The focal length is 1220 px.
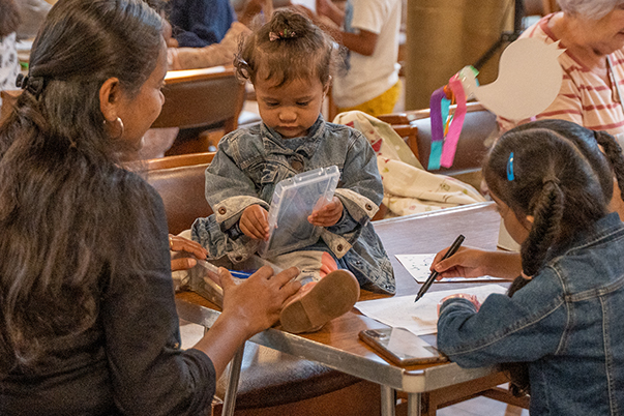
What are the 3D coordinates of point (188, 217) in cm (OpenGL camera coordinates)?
(-30, -2, -294)

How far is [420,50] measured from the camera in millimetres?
6313

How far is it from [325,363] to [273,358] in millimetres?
759

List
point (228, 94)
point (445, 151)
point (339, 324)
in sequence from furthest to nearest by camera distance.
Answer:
point (228, 94)
point (445, 151)
point (339, 324)

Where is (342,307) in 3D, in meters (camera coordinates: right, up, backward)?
(0.05, -0.16, -2.01)

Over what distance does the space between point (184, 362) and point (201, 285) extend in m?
0.50

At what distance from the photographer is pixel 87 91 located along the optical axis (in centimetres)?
179

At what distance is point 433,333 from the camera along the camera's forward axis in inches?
81.5

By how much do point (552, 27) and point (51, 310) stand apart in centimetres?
176

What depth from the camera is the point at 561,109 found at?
2.90 meters

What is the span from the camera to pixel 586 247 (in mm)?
1886

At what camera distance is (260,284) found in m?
2.08

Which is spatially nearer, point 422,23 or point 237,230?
point 237,230

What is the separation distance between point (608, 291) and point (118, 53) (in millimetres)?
824

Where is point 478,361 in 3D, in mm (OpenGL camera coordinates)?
(256, -236, -1896)

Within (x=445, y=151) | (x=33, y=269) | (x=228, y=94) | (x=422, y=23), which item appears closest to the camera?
(x=33, y=269)

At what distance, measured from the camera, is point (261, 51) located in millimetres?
2454

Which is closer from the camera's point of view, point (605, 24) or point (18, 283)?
point (18, 283)

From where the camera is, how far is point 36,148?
1.76 meters

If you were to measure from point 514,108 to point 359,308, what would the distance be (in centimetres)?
56

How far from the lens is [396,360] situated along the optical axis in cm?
191

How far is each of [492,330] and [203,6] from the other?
3395 millimetres

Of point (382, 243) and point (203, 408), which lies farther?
point (382, 243)
